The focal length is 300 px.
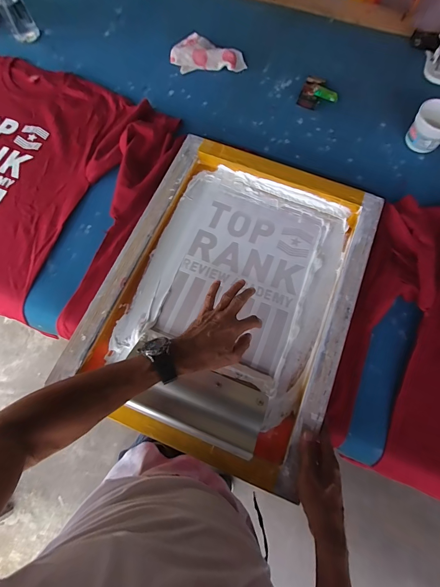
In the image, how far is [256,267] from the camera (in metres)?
0.624

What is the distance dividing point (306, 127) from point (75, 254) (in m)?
0.634

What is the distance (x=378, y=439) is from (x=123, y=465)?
17.37 inches

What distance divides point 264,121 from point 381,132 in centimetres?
29.3

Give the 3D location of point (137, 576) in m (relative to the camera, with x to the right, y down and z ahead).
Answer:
(-0.061, 0.206, 0.218)

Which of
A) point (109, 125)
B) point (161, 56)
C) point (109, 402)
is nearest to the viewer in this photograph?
point (109, 402)

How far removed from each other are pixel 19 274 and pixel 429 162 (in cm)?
96.1

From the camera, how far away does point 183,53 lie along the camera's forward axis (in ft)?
2.598

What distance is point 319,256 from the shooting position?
625mm

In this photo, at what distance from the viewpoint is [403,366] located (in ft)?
1.814

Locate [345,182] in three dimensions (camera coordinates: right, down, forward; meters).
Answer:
(0.295, -0.260, 0.703)

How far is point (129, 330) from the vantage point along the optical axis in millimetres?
575

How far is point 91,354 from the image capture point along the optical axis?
0.545 m

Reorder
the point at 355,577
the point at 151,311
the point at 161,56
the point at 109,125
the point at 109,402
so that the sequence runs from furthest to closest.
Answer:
the point at 355,577, the point at 161,56, the point at 109,125, the point at 151,311, the point at 109,402

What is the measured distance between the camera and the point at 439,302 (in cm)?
58.5

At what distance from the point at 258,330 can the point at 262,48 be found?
80.7 centimetres

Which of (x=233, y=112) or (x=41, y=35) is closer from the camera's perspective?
(x=233, y=112)

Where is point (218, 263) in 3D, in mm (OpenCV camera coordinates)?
(-3, -63, 627)

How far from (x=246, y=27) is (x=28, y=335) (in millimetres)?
1552

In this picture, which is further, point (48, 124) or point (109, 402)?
point (48, 124)

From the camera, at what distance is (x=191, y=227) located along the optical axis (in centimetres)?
65.1

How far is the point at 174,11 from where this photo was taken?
35.65 inches

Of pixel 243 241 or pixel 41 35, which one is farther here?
pixel 41 35
